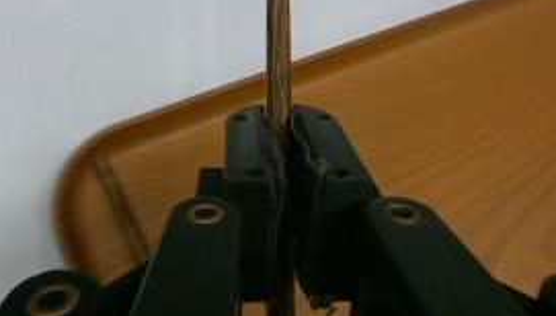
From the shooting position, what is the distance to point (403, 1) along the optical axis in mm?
258

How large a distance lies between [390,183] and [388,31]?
80mm

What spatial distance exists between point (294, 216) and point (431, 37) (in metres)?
0.189

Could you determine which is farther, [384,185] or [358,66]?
[358,66]

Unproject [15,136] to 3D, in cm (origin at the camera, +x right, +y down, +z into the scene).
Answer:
(-10.6, -0.9, 17.1)

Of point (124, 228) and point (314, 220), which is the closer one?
point (314, 220)

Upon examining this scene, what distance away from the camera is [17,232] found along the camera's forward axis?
0.155m

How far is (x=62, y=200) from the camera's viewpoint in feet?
0.499

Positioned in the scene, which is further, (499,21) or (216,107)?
(499,21)

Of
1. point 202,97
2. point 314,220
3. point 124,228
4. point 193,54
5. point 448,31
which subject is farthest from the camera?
point 448,31

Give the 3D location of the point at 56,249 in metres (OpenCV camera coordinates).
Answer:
(-0.080, 0.033, 0.156)

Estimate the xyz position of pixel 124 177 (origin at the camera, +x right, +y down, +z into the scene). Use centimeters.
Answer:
(-6.0, 0.8, 16.9)

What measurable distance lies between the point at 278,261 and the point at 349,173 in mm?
22

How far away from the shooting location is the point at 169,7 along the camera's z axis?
0.218 metres

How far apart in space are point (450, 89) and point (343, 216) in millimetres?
174

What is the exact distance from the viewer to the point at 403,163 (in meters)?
0.202

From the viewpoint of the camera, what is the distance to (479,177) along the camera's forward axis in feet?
0.681

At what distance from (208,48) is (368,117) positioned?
0.271ft

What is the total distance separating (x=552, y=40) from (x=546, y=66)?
2.4 cm

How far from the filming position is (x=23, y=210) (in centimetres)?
15.9

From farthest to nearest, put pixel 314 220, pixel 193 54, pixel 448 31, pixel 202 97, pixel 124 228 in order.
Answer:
pixel 448 31 → pixel 193 54 → pixel 202 97 → pixel 124 228 → pixel 314 220

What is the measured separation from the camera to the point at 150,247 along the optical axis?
16.0cm

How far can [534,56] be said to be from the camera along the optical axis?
0.832ft
